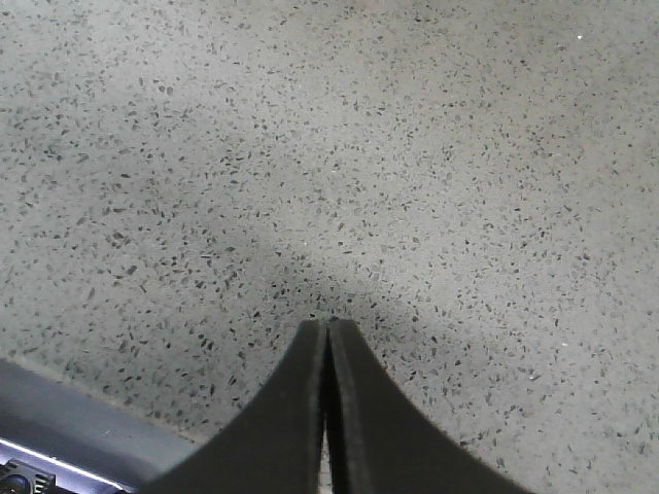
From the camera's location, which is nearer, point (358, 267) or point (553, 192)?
point (358, 267)

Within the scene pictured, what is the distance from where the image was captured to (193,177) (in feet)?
0.674

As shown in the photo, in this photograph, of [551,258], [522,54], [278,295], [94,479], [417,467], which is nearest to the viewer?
[417,467]

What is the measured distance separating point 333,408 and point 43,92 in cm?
18.2

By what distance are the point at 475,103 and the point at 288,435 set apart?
0.725 feet

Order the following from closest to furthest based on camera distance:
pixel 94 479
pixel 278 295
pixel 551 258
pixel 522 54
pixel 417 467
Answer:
1. pixel 417 467
2. pixel 94 479
3. pixel 278 295
4. pixel 551 258
5. pixel 522 54

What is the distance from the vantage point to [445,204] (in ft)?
0.742

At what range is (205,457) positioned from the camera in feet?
0.209

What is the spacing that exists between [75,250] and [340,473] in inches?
5.49

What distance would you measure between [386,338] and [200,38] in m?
0.157

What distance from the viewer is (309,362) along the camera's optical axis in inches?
3.60

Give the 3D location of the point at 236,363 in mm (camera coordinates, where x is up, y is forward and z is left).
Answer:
(-46, 180, 32)

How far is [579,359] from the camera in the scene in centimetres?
20.9

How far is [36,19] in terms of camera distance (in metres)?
0.218

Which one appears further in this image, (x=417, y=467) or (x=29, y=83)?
(x=29, y=83)

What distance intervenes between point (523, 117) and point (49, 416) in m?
0.240

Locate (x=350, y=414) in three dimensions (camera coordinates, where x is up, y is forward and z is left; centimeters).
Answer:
(-2.7, 7.5, -0.4)

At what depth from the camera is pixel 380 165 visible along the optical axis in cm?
22.7

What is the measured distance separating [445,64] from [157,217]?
162 mm

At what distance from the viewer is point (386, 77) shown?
24.8cm

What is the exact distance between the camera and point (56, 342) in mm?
171

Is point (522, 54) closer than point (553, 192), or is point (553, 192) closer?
point (553, 192)

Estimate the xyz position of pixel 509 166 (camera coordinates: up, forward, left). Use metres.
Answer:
(0.033, 0.243, -0.087)
